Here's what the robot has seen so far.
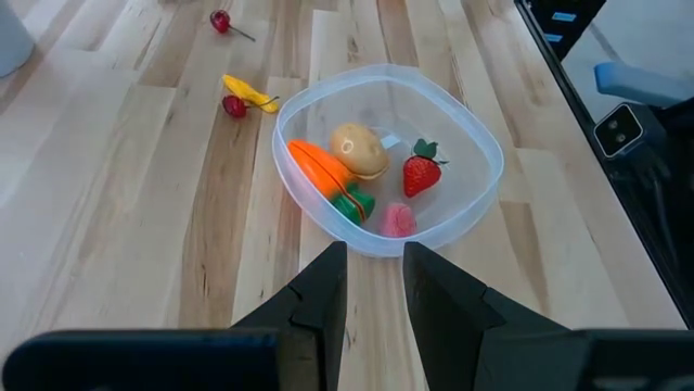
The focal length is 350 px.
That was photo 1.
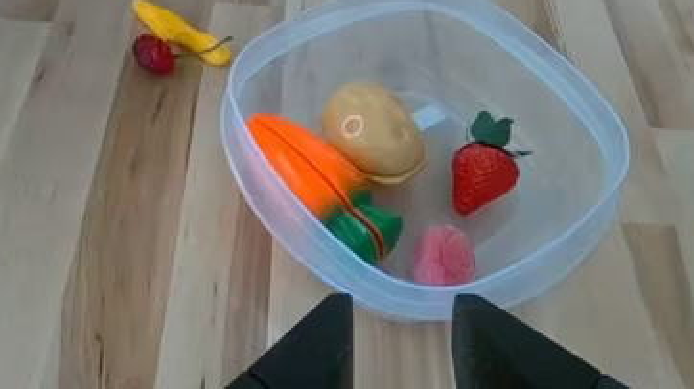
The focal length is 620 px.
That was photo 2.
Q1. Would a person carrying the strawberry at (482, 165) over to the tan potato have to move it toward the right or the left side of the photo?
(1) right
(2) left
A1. 2

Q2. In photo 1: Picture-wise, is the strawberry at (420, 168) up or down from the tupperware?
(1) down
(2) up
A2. 1

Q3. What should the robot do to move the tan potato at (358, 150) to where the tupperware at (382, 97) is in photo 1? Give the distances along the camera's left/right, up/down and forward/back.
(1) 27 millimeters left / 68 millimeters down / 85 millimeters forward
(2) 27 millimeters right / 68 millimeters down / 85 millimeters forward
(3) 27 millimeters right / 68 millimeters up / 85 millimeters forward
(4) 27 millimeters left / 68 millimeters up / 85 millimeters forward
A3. 3

